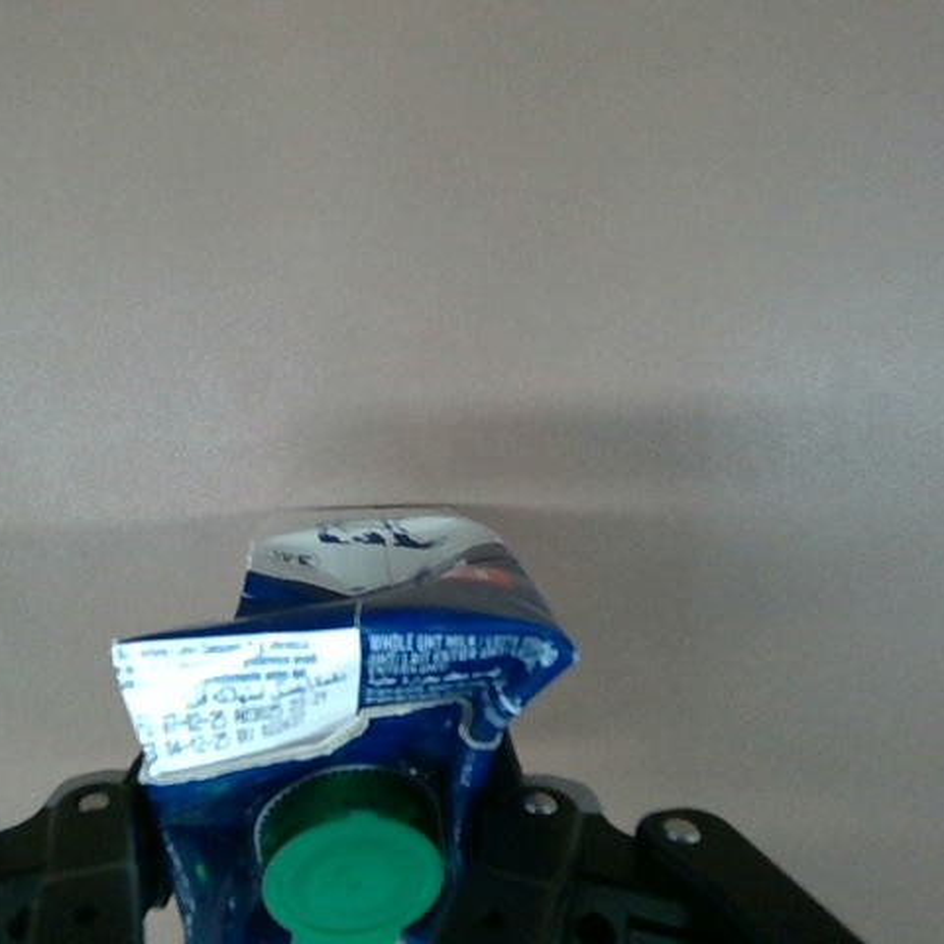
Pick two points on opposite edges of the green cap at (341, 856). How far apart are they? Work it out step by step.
Actual size ≈ 2.8 cm
Endpoints: (266, 856), (439, 856)
Size in pixels = 439 - 266 = 173 px
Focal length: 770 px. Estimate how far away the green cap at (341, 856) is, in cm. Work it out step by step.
Depth = focal length · actual size / size in pixels = 770 · 2.8 / 173 = 12.5 cm
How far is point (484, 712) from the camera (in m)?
0.126
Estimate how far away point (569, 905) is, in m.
0.099
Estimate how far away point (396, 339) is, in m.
0.297
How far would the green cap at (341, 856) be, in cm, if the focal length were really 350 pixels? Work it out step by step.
Depth = focal length · actual size / size in pixels = 350 · 2.8 / 173 = 5.7 cm
